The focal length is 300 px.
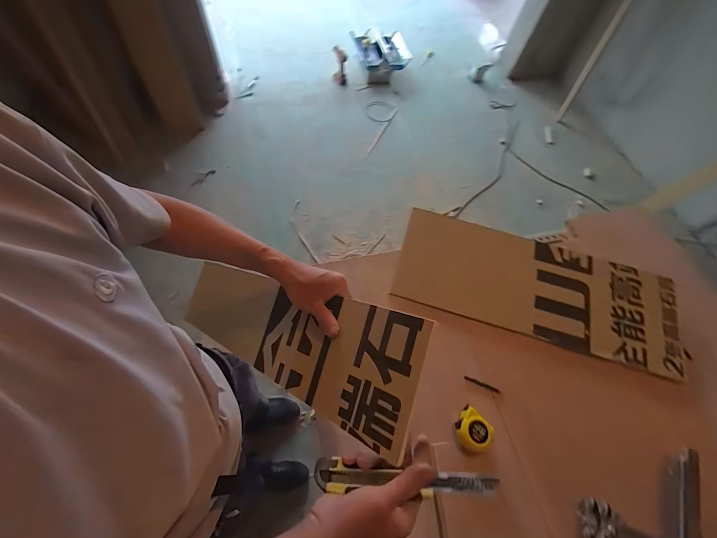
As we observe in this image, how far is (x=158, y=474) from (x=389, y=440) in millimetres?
224

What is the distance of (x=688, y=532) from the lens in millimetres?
553

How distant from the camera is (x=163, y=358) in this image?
12.33 inches

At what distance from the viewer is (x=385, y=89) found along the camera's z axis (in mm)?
2151

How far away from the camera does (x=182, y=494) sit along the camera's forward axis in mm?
311

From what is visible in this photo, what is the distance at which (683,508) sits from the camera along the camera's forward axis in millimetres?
575

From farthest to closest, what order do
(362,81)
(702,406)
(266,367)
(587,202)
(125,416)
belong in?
(362,81)
(587,202)
(702,406)
(266,367)
(125,416)

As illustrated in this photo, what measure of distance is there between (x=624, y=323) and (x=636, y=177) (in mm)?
1724

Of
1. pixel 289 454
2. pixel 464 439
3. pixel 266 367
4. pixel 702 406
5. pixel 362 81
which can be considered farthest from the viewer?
pixel 362 81

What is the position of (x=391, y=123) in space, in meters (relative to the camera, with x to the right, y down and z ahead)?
(0.217, -0.969, 2.019)

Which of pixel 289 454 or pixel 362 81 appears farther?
pixel 362 81

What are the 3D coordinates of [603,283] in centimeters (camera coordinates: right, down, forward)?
(64.6, 3.9, 80.1)

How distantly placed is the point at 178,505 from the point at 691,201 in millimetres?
2689

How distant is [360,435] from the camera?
35.4cm

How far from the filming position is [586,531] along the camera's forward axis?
0.56 meters

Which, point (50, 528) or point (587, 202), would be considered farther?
point (587, 202)

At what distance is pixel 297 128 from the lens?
1.84 metres

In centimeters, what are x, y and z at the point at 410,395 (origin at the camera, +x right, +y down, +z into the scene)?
(5.7, 14.0, 33.5)

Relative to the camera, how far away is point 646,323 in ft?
2.51

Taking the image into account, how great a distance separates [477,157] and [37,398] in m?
2.19

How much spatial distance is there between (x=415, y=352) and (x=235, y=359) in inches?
15.87

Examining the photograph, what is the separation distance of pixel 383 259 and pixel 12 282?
2.199 ft
